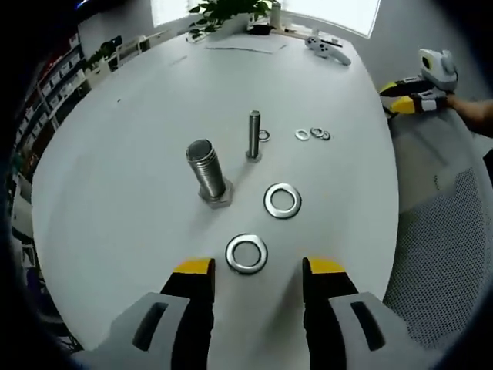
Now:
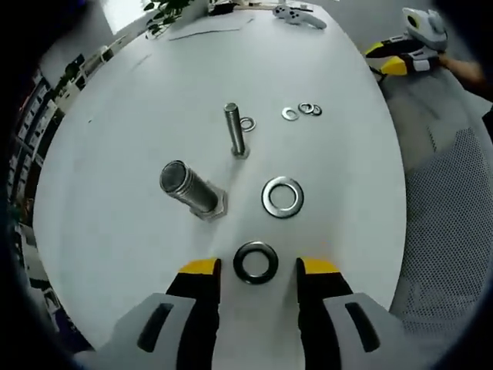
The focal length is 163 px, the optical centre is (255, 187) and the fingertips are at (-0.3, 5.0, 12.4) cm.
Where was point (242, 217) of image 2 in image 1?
[243, 211]
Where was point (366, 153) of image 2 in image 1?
[365, 178]
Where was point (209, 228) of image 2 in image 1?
[212, 215]
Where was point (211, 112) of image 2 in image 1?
[232, 119]
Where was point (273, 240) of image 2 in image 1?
[268, 236]
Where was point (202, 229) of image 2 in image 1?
[204, 214]
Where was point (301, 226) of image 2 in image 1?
[295, 229]
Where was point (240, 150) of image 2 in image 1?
[254, 154]
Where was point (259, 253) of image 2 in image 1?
[251, 245]
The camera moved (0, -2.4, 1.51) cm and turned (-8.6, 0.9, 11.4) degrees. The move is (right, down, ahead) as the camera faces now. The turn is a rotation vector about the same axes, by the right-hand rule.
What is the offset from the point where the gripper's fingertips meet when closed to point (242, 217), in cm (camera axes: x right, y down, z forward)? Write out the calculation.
In image 1: (243, 211)
Lens distortion: small
Without the rotation = (243, 211) rotated by (8.6, -0.9, -11.4) degrees = (243, 189)
Parallax in y = 189 - 217 = -28 px
Pixels from centre = 189 - 187 = 2 px
Depth = (focal length * move down - pixels from centre * move ahead) / parallax = (163 * (-2.4) - 2 * 1.51) / (-28) = (-391.2 - 3.02) / (-28) = -394.22 / (-28) = 14.1 cm
Right of the camera = (x - centre x) * depth / focal length = (242 - 255) * 14.1 / 163 = -1.1 cm
Down from the camera = (y - centre y) * depth / focal length = (217 - 187) * 14.1 / 163 = 2.6 cm
Offset = (right, down, depth) - fingertips = (-1.1, 2.6, 14.1) - (-0.3, 5.0, 12.4) = (-0.8, -2.4, 1.7) cm
Would the fingertips close on that exact spot? no
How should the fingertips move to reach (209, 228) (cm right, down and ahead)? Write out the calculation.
In image 1: (212, 215)
Lens distortion: small
Without the rotation = (212, 215) rotated by (8.6, -0.9, -11.4) degrees = (214, 199)
Parallax in y = 199 - 228 = -29 px
Pixels from centre = 199 - 187 = 12 px
Depth = (focal length * move down - pixels from centre * move ahead) / parallax = (163 * (-2.4) - 12 * 1.51) / (-29) = (-391.2 - 18.12) / (-29) = -409.32 / (-29) = 14.1 cm
Right of the camera ~ -4.2 cm
Down from the camera ~ 3.7 cm
Offset = (right, down, depth) - fingertips = (-4.2, 3.7, 14.1) - (-0.3, 5.0, 12.4) = (-3.9, -1.3, 1.7) cm
Would the fingertips close on that exact spot? no
